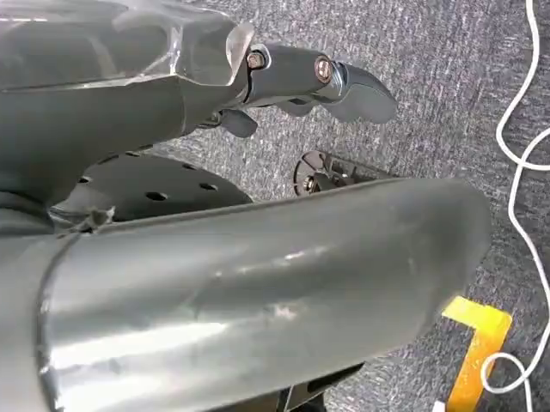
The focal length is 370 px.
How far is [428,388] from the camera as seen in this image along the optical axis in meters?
0.691

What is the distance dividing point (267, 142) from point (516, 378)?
63.8 cm

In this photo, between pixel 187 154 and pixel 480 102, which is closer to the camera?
pixel 480 102

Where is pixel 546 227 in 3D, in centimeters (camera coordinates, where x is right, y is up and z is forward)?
(43.1, -3.4, 55.0)

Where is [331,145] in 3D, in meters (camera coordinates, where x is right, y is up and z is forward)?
(0.109, 0.117, 0.705)

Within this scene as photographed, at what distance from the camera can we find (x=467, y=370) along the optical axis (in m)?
0.645

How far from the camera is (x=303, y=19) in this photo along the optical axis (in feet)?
2.273

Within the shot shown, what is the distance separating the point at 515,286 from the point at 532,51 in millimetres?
376

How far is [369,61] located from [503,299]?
477 mm

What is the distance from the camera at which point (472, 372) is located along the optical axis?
0.641 metres

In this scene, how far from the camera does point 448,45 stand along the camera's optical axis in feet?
1.895

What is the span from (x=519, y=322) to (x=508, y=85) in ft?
1.292

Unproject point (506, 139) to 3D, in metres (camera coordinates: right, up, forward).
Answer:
(0.369, 0.106, 0.557)

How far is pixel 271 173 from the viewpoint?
2.562ft

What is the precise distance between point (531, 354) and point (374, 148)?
0.448 metres

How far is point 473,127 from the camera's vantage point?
1.900ft

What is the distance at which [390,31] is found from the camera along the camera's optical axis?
2.031 ft

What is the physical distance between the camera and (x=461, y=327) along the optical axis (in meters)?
0.639

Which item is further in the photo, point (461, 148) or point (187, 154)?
point (187, 154)

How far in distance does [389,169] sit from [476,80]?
7.87 inches

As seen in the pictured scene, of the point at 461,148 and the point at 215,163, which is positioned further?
the point at 215,163
